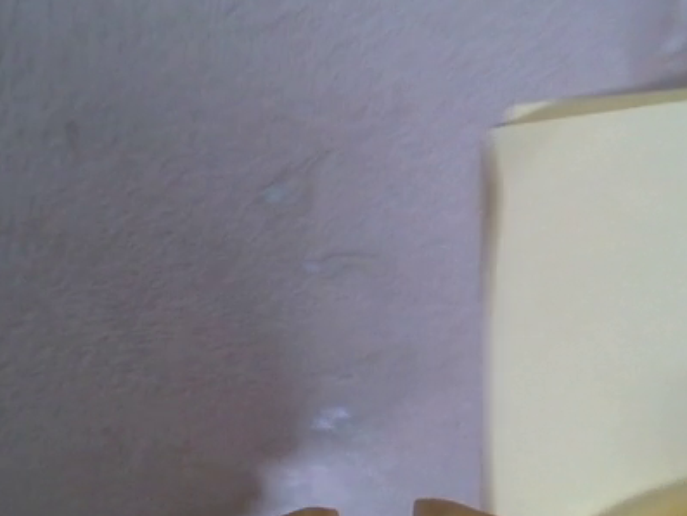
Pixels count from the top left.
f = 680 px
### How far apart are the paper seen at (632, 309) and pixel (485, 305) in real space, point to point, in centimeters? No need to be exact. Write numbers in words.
four centimetres

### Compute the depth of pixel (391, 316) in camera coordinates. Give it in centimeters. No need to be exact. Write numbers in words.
ten centimetres

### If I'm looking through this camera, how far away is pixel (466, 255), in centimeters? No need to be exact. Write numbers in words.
eleven centimetres

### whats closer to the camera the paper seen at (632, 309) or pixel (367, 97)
pixel (367, 97)

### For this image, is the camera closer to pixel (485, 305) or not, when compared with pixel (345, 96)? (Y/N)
N

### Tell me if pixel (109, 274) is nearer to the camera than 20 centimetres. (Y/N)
Y

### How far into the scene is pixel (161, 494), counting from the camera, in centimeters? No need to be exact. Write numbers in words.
nine centimetres

